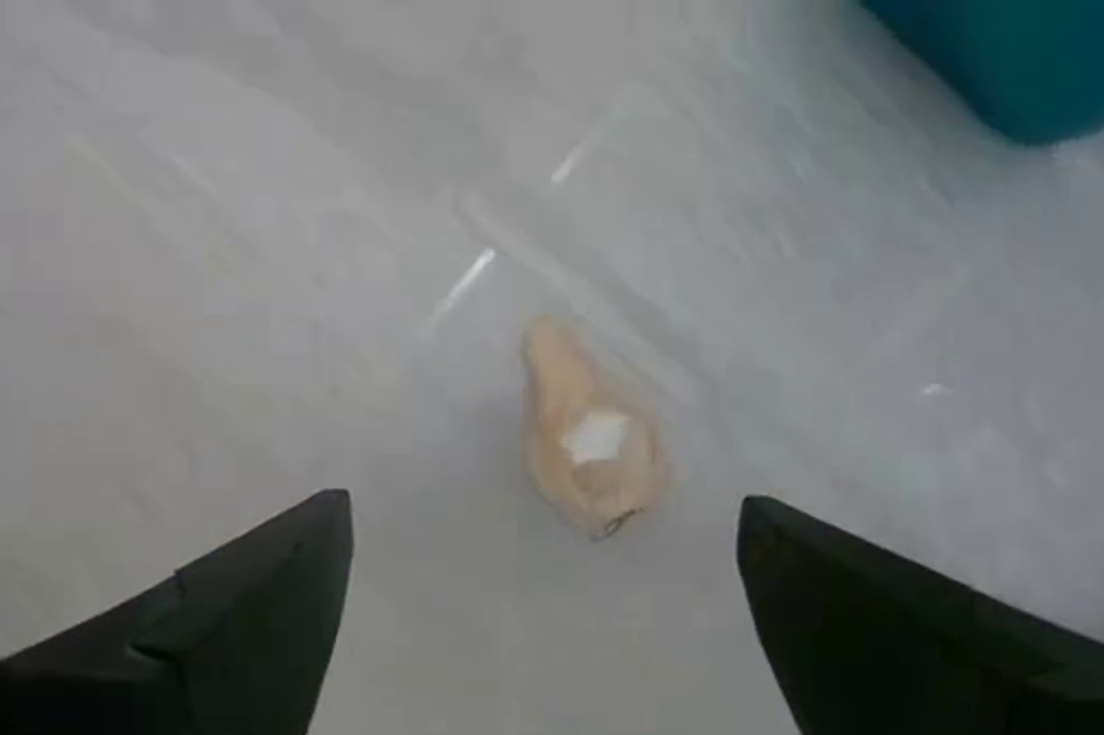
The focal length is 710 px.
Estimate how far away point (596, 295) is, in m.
0.242
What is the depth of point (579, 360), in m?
0.241
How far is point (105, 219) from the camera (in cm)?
24.8
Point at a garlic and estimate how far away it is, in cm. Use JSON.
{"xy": [590, 437], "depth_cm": 24.0}
